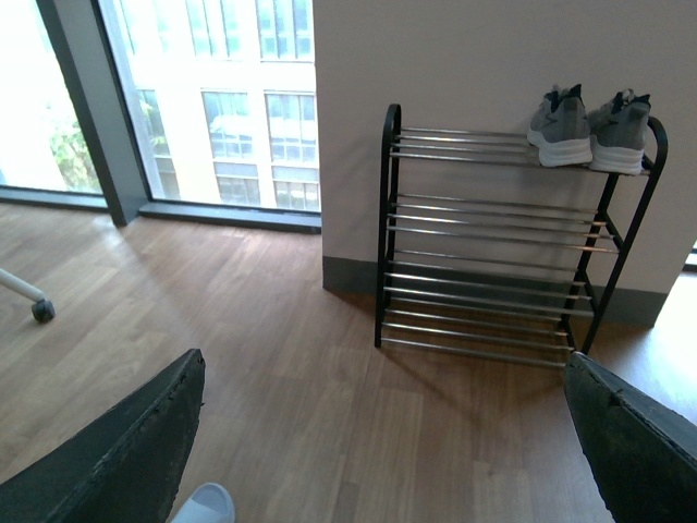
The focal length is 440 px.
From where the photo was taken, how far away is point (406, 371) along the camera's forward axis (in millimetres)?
976

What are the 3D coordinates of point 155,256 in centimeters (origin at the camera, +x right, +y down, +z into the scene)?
(-62.4, -3.2, 139.7)

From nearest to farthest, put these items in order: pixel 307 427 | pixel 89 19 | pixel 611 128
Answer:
1. pixel 611 128
2. pixel 307 427
3. pixel 89 19

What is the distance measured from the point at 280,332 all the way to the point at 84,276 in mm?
678

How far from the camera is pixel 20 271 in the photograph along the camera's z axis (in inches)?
51.90

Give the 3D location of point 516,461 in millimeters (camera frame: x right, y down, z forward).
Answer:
(312, 361, 797)

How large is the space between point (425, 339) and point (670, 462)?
3.346 feet

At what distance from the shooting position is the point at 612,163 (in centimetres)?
70.2

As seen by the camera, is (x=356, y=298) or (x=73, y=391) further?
(x=356, y=298)

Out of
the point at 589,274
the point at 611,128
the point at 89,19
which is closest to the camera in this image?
the point at 611,128

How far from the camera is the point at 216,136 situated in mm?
1531

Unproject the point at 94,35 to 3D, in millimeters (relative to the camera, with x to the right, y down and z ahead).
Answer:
(-804, -731, 1358)

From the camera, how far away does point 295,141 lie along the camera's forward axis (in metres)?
1.46

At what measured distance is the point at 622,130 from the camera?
2.215ft

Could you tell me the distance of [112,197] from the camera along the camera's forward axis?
5.138ft

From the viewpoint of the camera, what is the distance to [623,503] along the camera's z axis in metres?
0.08

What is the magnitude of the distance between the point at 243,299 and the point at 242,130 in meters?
0.63

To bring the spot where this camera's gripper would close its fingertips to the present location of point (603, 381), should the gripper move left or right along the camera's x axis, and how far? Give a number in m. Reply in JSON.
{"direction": "right", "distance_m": 0.043}

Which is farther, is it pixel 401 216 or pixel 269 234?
pixel 269 234

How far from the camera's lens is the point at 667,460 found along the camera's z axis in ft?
0.23

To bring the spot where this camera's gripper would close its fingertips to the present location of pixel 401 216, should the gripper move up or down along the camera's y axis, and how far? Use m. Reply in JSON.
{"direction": "up", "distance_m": 0.141}

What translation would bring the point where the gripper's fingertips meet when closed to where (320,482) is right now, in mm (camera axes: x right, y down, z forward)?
(-57, 360, 665)

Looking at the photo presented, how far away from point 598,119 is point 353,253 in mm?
640

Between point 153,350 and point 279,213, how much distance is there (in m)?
0.72

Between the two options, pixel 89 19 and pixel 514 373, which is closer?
pixel 514 373

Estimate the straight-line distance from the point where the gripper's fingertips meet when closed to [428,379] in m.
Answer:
0.90

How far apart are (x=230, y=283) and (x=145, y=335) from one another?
27.8 cm
